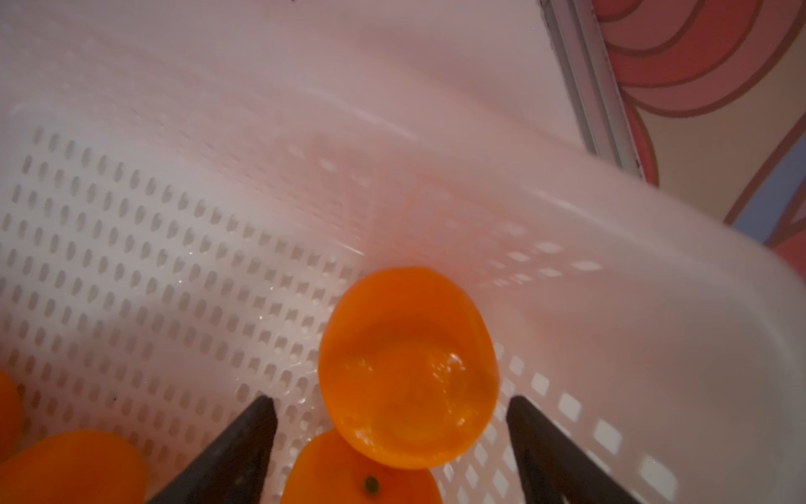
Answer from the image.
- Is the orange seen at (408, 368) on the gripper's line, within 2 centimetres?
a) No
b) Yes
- b) Yes
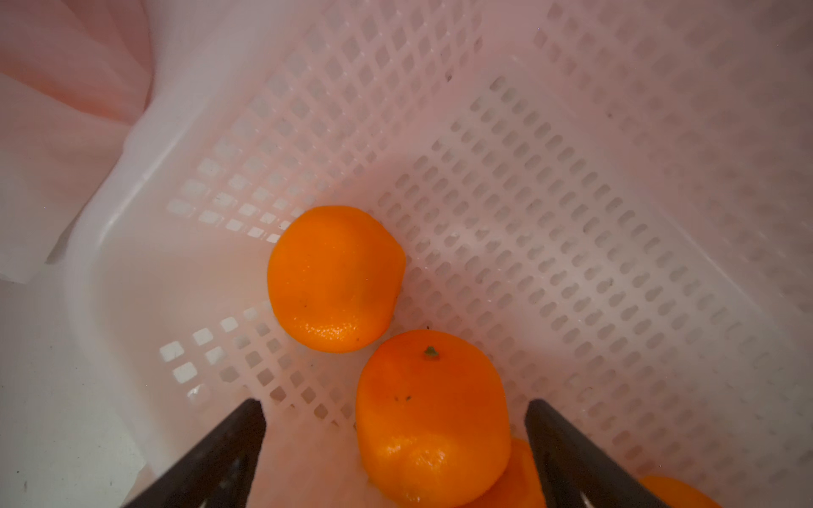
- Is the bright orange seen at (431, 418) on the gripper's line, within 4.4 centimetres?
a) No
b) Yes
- b) Yes
